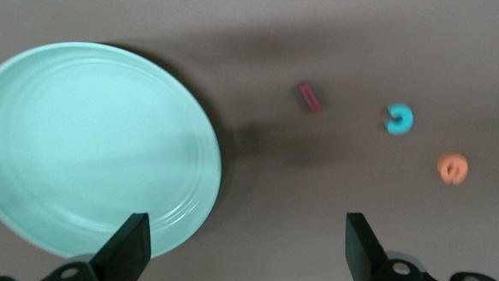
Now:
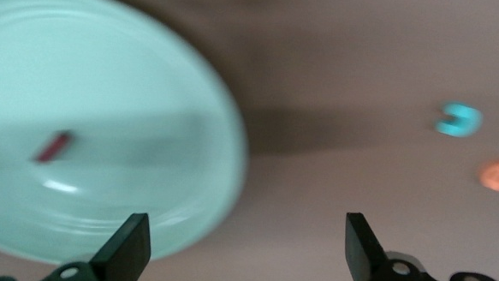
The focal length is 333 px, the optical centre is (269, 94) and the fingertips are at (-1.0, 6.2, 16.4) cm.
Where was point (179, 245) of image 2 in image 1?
[177, 243]
